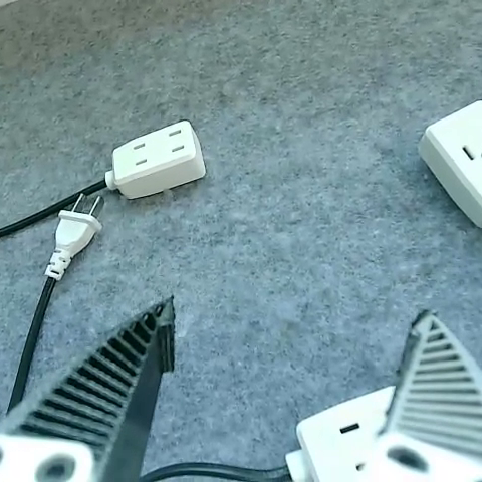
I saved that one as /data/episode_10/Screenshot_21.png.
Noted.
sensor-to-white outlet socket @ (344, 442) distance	15.5 centimeters.
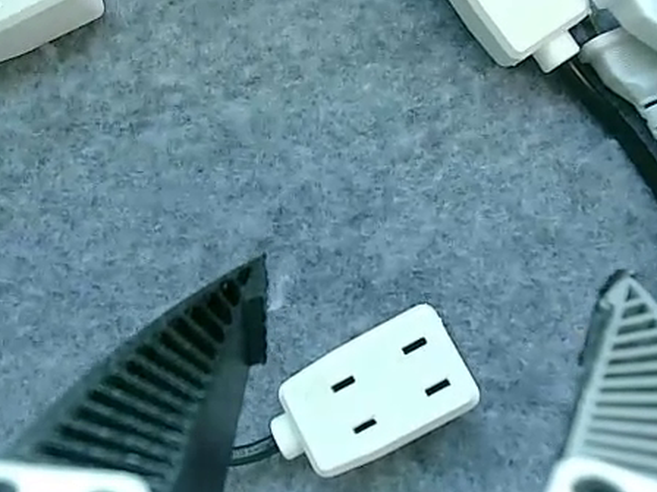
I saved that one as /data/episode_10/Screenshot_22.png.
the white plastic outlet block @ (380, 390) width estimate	2.9 centimeters.
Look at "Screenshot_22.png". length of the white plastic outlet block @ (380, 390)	5.4 centimeters.
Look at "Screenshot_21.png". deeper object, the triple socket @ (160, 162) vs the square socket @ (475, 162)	The triple socket.
